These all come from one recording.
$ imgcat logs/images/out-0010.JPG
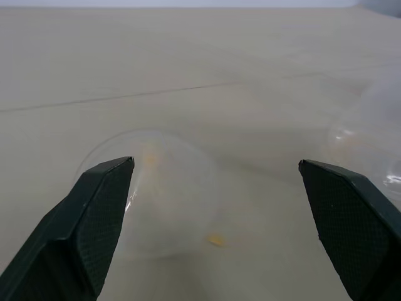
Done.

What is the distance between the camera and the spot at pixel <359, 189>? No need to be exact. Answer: 68 millimeters.
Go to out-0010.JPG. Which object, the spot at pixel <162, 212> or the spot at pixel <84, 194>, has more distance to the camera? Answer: The spot at pixel <162, 212>.
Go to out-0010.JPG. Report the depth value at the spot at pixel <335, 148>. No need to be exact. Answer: 211 millimeters.
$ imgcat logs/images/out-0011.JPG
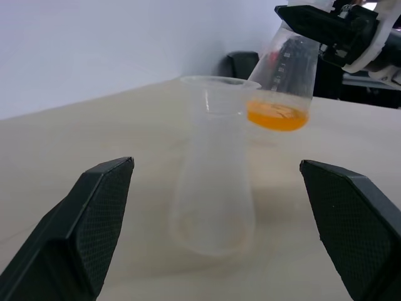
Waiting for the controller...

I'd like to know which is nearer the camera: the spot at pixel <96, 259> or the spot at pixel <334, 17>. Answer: The spot at pixel <96, 259>.
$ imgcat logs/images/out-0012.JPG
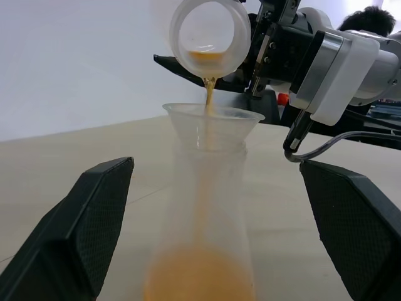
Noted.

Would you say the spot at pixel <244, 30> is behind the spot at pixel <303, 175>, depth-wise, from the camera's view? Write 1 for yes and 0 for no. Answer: 1
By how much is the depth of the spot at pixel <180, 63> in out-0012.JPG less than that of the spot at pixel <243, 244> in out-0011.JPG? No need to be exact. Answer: 41 millimeters.
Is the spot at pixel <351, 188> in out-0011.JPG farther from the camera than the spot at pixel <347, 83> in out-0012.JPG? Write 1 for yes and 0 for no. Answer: 0
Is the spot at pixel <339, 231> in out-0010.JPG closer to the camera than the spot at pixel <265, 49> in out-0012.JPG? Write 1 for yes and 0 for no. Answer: 1
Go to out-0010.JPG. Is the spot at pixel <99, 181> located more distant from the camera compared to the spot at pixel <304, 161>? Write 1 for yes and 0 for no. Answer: 0
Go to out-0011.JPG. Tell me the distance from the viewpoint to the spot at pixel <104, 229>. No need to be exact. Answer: 72 millimeters.
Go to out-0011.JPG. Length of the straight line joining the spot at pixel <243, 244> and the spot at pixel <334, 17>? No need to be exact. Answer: 218 millimeters.
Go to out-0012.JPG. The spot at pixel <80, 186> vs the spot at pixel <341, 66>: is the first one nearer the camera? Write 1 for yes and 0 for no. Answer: 1
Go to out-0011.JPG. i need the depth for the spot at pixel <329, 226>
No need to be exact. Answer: 80 millimeters.
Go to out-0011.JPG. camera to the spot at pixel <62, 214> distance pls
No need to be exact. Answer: 61 millimeters.
